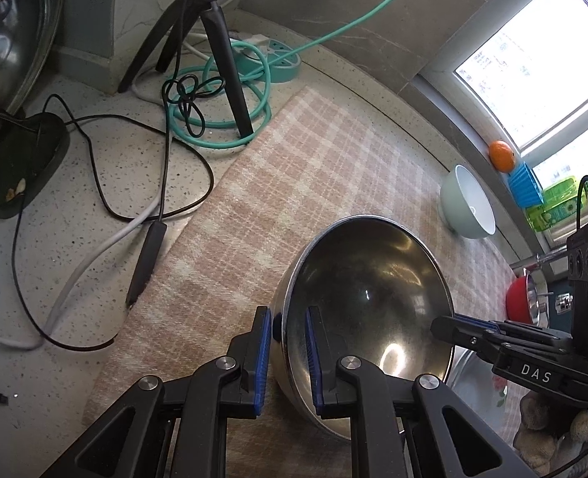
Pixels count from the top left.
Locate a steel bowl and estimate the distance from the camera (cm). (370, 300), 18 cm
Locate the checked cloth with one point. (293, 187)
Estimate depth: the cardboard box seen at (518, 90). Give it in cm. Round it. The camera can't see the cardboard box from here.
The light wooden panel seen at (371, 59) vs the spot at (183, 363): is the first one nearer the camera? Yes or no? I don't see a light wooden panel.
